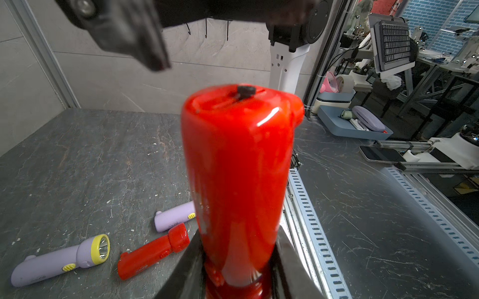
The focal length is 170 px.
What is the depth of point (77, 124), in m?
0.592
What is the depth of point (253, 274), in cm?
6.4
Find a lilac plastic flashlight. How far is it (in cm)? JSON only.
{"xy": [87, 254], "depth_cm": 29.0}
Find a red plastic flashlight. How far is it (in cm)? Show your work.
Location: (133, 262)
Endpoints: (148, 243), (157, 261)
Size in pixels = √((157 - 148)² + (261 - 243)²) = 20 px
Real size ≈ 3.6 cm
Depth = focal length · real size / size in pixels = 170 · 3.6 / 20 = 30.6 cm
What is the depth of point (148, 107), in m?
0.749
